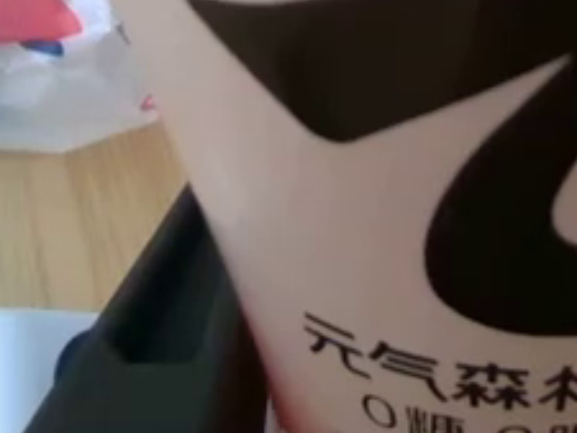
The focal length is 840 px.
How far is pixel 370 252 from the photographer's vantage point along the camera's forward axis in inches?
2.44

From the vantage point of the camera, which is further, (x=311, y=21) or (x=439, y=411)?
(x=439, y=411)

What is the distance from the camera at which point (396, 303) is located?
2.56 inches

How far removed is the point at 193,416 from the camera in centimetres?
7.8

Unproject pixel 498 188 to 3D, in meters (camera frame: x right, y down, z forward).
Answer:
(0.014, -0.002, 0.054)

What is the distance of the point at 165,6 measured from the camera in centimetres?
5.5

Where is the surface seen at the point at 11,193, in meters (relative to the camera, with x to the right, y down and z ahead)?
(-0.068, -0.006, 0.224)

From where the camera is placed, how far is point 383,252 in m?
0.061

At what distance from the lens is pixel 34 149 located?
0.234m

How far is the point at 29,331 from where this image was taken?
0.122m

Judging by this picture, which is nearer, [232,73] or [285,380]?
[232,73]

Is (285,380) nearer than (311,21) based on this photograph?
No

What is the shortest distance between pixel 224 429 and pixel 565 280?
0.037m

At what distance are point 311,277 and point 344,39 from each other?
0.93 inches

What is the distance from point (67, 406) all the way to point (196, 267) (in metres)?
0.022

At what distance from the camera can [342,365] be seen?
0.074 metres

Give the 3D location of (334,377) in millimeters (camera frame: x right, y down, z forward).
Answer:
(4, 14, 77)

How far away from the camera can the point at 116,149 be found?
0.271 metres
